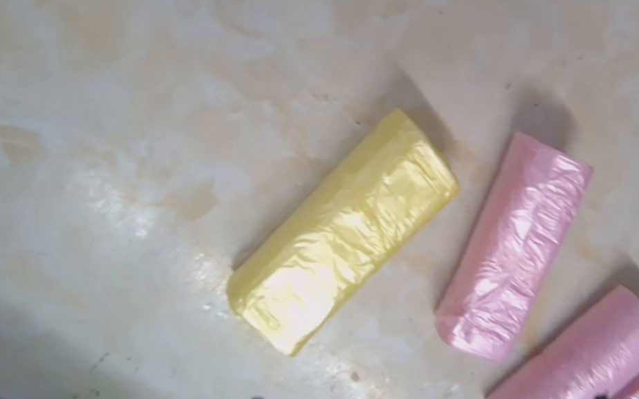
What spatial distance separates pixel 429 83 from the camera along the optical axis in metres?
0.200

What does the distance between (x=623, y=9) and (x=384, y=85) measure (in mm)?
125

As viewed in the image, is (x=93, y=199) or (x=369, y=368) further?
(x=369, y=368)

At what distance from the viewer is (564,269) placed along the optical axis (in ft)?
0.758

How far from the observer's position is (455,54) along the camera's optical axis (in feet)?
0.647

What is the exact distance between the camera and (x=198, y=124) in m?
0.198

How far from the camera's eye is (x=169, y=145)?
200mm

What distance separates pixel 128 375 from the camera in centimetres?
22.5

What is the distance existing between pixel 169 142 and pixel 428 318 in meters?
0.140

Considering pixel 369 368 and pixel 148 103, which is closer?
pixel 148 103

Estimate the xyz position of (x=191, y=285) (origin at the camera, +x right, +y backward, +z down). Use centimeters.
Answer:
(-5.1, -21.7, 3.3)

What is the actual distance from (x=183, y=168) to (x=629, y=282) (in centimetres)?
23.6

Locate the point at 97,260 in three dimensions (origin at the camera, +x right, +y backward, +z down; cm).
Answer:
(-8.6, -21.1, 2.2)

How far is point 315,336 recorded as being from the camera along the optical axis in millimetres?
227

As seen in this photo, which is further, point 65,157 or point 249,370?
point 249,370

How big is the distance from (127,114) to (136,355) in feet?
0.317

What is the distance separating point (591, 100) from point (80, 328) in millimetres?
249

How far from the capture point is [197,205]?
20.8 centimetres

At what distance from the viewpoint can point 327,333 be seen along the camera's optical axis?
0.746 ft

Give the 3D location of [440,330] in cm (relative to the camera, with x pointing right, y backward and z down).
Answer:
(5.8, -21.5, 5.7)
